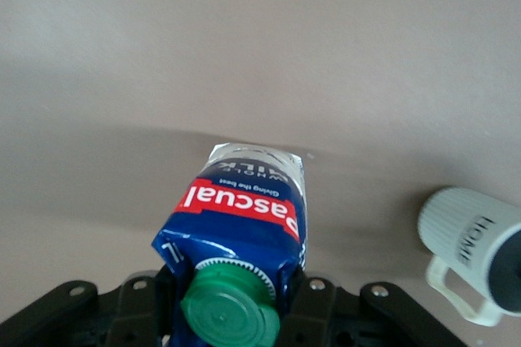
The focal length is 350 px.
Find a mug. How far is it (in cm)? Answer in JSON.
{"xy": [483, 248], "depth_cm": 27.0}
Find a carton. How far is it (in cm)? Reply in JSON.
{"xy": [242, 233], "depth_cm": 13.2}
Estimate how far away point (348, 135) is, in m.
0.347
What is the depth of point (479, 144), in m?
0.356
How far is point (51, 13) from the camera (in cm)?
31.4
